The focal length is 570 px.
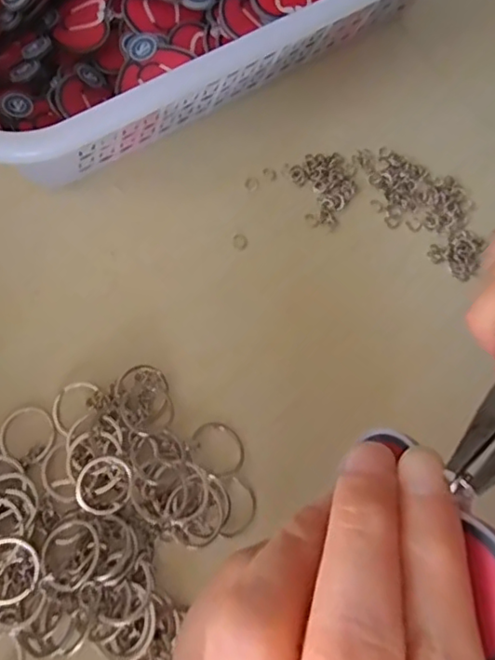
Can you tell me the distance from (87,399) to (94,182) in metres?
0.120

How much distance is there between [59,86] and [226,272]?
0.445 ft

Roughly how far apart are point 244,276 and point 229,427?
7.7 cm

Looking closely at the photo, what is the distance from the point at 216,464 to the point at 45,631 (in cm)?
9.0

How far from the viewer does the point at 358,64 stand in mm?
361

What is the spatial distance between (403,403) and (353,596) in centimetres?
17.8

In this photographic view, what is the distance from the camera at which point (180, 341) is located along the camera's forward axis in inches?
11.53

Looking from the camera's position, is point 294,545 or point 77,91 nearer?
point 294,545

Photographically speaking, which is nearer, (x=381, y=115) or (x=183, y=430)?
(x=183, y=430)

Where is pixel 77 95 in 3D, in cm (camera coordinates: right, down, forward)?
(-9.3, -12.7, 28.8)

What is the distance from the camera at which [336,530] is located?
0.134m

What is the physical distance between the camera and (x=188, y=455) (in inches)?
10.69

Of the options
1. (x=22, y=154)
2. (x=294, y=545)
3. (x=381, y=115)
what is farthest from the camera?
(x=381, y=115)

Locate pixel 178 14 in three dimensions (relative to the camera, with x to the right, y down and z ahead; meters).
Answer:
(-0.041, -0.191, 0.316)

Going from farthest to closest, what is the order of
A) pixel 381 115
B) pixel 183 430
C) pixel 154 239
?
pixel 381 115, pixel 154 239, pixel 183 430

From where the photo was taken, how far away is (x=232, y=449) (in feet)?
0.919

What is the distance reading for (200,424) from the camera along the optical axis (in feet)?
0.918

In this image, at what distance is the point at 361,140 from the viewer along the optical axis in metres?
0.344

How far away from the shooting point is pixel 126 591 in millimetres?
251

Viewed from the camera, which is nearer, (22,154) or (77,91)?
(22,154)

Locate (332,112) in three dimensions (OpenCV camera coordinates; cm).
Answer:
(5.4, -13.6, 34.8)

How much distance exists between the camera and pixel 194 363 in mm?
290

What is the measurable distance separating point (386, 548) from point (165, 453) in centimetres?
15.4
